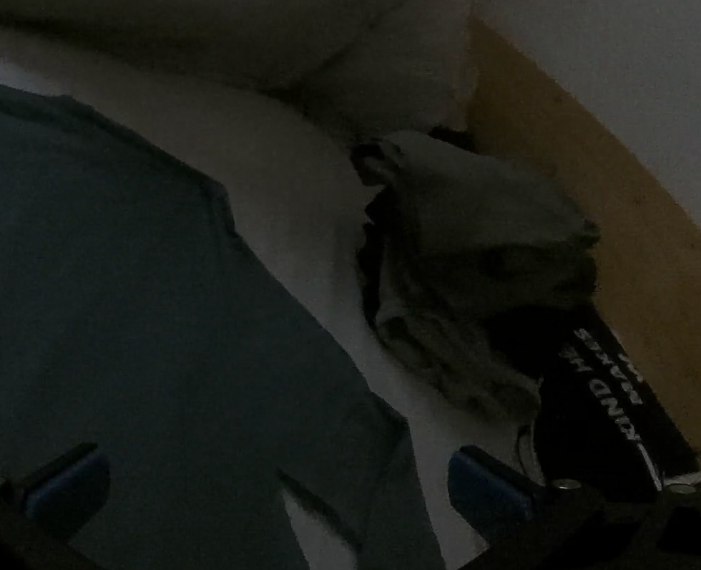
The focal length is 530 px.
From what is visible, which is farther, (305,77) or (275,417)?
(305,77)

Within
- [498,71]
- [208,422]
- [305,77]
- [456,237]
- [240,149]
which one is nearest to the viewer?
[208,422]

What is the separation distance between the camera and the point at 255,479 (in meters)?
0.325

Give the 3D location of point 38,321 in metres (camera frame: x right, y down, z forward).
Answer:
(-0.184, 0.019, 0.283)

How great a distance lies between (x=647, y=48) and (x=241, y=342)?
1.239m

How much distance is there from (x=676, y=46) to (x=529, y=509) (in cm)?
135.6

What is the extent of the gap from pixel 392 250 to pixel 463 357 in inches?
5.54

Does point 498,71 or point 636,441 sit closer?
point 636,441

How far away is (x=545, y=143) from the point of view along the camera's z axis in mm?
1195

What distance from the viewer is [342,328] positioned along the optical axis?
536 mm

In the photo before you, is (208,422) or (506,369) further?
(506,369)

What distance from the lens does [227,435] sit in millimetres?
333

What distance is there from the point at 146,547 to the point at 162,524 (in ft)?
0.058

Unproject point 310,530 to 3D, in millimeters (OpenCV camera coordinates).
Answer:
(-24, 162, 332)

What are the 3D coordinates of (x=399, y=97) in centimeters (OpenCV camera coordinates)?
(9.5, -33.9, 94.3)

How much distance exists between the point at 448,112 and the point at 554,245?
1.641 ft

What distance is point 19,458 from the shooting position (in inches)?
8.66

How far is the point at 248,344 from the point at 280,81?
0.607 m

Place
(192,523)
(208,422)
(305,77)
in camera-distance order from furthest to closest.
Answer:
(305,77) > (208,422) > (192,523)

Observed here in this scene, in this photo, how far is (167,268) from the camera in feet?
1.316

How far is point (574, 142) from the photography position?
1.146 m

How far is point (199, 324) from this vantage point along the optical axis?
1.262 feet

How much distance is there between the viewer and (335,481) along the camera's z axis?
37.5cm
